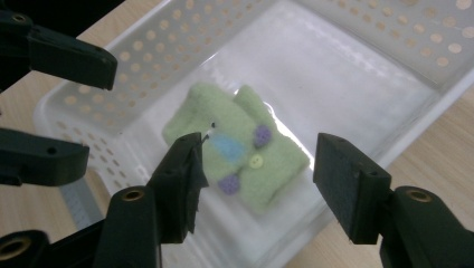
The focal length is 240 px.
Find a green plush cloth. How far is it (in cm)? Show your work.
Location: (254, 160)
Opposite edges: (187, 96), (287, 183)
Apparent size = √((287 − 187)² + (183 − 96)²) = 133 px
True size ≈ 10.9 cm
Depth = focal length × true size ÷ apparent size = 240 × 10.9 ÷ 133 = 19.7 cm
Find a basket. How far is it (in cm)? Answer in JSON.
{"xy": [356, 66], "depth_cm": 23.7}
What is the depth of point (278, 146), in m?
0.187
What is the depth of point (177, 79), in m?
0.273
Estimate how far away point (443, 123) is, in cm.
20.2
